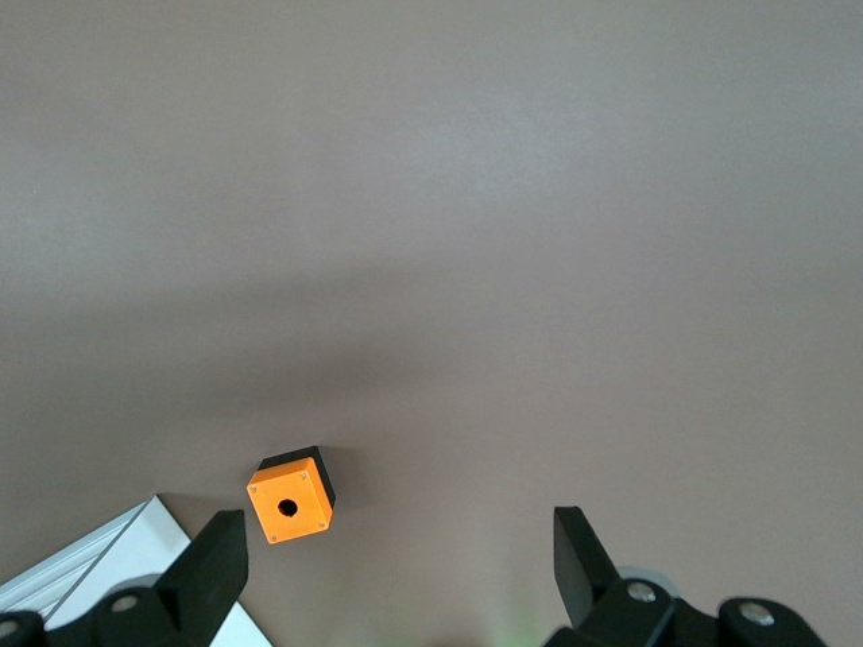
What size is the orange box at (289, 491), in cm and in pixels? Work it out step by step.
Physical size ≈ 9.5 cm
Opposite edges: (278, 456), (304, 534)
Size in the image = √((304 − 278)² + (534 − 456)²) = 82 px
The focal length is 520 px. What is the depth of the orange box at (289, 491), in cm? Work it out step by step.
Depth = focal length × physical size / size in the image = 520 × 9.5 / 82 = 60.2 cm
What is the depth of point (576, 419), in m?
0.634
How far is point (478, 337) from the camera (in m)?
0.608
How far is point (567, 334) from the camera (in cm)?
60.9
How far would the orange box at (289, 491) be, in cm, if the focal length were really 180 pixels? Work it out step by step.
Depth = focal length × physical size / size in the image = 180 × 9.5 / 82 = 20.9 cm
